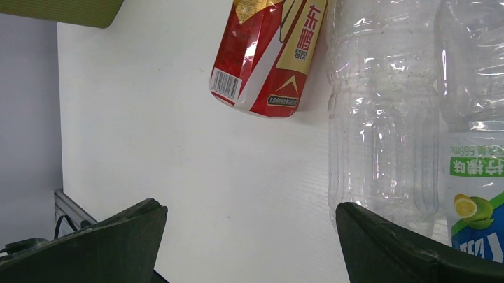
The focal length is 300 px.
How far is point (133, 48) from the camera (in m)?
0.443
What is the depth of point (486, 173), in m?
0.130
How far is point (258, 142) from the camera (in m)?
0.301
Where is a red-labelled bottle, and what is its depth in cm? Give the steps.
Pixel: (268, 56)
Edge pixels: (222, 38), (311, 63)
Apparent size = √((311 - 222)² + (63 - 38)²) = 92 px
True size ≈ 7.0 cm
Distance = focal length · true size / apparent size = 300 · 7.0 / 92 = 22.8 cm
